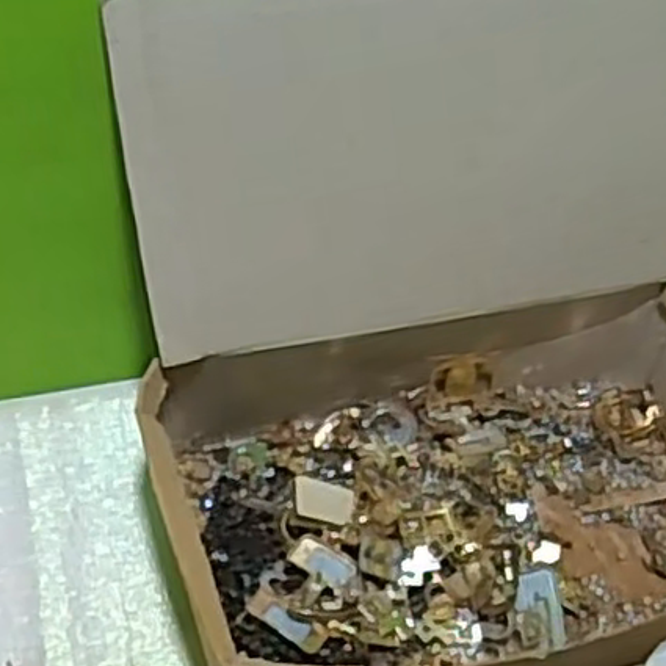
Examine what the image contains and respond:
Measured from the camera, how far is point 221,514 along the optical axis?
0.597 m

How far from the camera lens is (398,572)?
1.765 feet

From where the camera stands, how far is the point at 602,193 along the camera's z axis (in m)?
0.596

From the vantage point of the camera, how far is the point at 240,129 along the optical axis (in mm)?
546

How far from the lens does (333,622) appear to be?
1.710 ft

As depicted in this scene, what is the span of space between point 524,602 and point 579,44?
0.305m

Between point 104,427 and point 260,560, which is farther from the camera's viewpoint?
point 104,427

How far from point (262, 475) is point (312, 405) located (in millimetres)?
59

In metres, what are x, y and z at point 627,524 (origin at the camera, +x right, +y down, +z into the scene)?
(0.182, 0.118, 0.617)

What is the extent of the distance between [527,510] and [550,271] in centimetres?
14.5

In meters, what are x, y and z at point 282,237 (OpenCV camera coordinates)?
(-0.027, -0.052, 0.570)

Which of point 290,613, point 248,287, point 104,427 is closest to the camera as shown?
point 290,613

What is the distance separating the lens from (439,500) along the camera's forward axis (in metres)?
0.581

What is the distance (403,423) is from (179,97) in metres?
0.228

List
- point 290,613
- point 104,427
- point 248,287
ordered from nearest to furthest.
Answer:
point 290,613, point 248,287, point 104,427

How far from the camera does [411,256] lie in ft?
1.949

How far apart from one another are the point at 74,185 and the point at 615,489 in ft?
1.201

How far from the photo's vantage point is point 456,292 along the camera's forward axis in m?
0.606

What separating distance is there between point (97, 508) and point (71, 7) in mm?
284

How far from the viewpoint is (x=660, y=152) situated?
1.919 feet

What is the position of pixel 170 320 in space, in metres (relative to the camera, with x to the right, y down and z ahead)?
(-0.086, -0.006, 0.557)

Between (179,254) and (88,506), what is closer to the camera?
(179,254)
